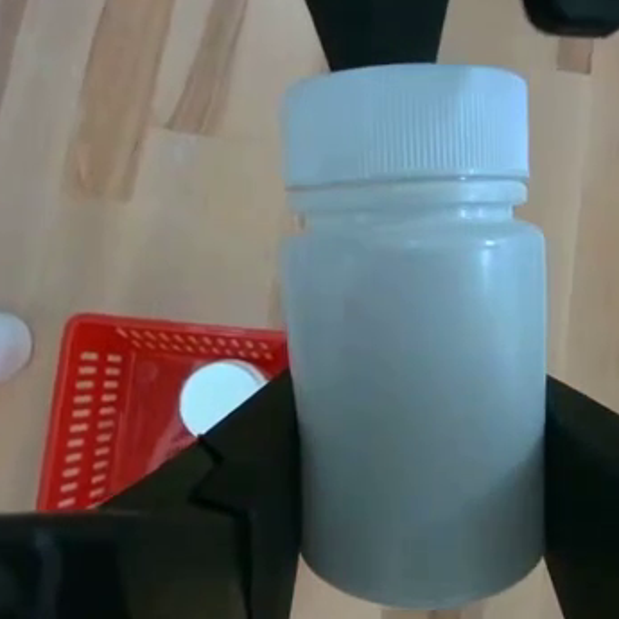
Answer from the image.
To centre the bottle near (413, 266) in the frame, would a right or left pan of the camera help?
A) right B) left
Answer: A
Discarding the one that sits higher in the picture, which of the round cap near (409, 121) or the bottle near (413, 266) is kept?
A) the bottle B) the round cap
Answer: A
